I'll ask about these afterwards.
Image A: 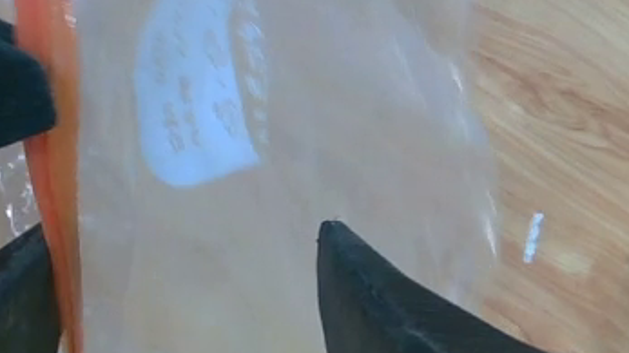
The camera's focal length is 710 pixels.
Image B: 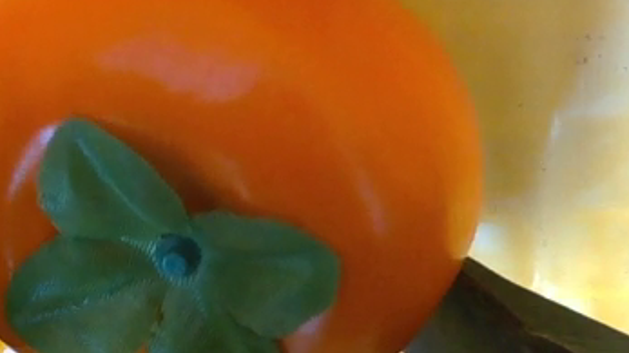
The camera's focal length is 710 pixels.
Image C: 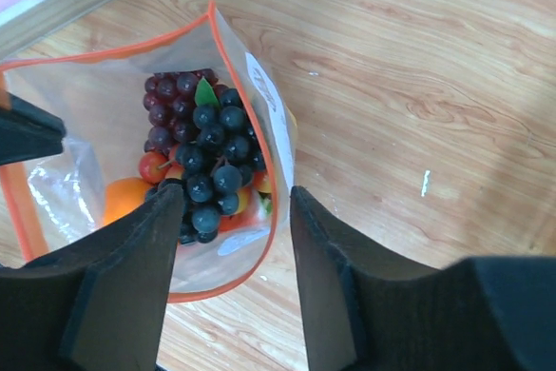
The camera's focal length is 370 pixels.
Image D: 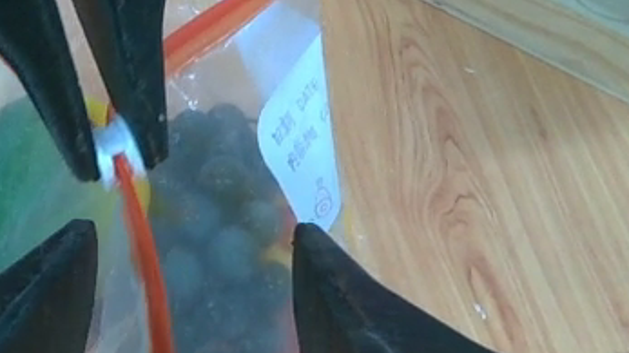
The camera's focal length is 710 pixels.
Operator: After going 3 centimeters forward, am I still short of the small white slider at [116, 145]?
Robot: No
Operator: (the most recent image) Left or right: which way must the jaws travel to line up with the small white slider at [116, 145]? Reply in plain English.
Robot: Left!
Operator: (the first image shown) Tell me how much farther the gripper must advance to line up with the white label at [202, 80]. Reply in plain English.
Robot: The white label at [202, 80] is 17 centimeters ahead.
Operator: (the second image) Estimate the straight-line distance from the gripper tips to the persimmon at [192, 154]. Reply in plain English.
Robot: Around 6 centimeters to the persimmon at [192, 154].
